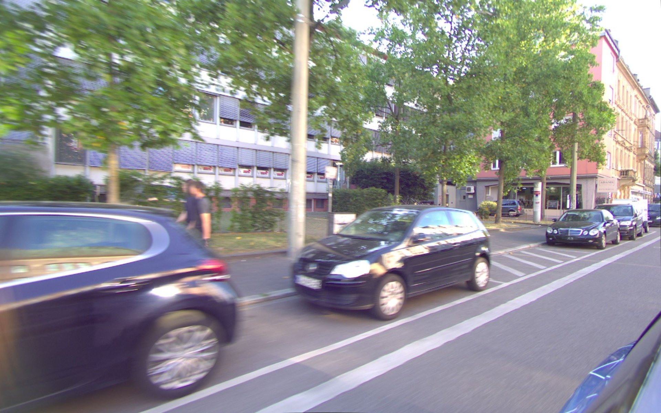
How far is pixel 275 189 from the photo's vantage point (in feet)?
42.1

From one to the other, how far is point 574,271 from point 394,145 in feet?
40.9

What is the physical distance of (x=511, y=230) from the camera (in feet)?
56.3

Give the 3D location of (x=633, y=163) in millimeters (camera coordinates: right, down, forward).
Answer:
(37121, -4556, 41210)

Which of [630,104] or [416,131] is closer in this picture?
[416,131]

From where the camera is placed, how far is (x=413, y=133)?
18.7 meters

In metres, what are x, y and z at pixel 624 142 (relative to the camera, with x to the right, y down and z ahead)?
(32.34, -6.28, 37.03)

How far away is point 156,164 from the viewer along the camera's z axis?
20661 millimetres

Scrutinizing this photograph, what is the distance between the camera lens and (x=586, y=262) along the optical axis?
8740 millimetres

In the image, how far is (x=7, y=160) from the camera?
46.1 feet

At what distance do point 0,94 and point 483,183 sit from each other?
3850cm

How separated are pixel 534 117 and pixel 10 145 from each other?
26797 mm

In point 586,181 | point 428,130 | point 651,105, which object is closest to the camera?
point 428,130

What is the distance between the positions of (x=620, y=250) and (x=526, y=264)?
224 inches

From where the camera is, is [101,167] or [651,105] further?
[651,105]

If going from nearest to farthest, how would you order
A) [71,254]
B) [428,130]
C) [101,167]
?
[71,254] < [428,130] < [101,167]

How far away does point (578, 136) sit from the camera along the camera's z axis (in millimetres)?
24380

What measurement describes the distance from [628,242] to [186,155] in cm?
2308

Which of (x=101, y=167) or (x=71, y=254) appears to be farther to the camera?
(x=101, y=167)

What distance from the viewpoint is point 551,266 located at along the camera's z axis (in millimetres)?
8119

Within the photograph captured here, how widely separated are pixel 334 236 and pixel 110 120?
566 cm

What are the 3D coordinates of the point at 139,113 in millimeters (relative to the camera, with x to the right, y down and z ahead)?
(-3592, -1662, 6582)

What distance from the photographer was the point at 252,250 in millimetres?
8626
